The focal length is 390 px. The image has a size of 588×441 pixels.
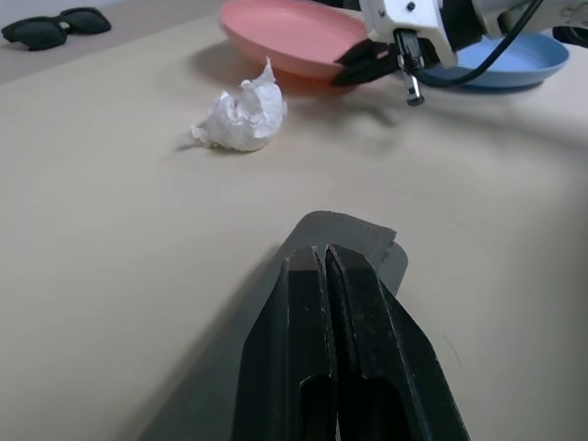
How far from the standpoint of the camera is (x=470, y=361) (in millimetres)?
170

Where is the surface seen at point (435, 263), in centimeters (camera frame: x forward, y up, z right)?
(21.6, -2.4, 7.8)

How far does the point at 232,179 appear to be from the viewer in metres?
0.275

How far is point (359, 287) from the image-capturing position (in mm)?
72

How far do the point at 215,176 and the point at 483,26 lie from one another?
23.2 cm

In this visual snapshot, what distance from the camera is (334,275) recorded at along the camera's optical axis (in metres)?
0.078

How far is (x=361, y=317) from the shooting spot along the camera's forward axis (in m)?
0.066

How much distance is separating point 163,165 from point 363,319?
0.831 feet

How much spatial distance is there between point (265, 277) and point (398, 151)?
182 mm

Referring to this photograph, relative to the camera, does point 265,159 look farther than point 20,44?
No

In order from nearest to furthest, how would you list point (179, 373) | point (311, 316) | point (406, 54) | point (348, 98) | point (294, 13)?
point (311, 316)
point (179, 373)
point (406, 54)
point (348, 98)
point (294, 13)

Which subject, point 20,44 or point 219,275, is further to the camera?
point 20,44

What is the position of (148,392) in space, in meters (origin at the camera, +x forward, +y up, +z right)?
(0.157, -0.071, -0.060)

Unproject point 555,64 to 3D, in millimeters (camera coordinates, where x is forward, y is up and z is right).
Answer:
(415, 167, 278)

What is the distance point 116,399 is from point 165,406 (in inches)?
0.91

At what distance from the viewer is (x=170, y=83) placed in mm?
402

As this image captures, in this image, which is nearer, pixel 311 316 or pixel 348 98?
pixel 311 316

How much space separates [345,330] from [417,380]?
13mm

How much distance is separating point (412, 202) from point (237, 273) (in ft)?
0.415

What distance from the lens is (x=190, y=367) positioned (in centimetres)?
16.6

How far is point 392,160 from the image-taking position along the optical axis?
297 mm

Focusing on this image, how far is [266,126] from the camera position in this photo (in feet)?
0.991

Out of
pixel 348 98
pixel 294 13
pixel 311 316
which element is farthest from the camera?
pixel 294 13
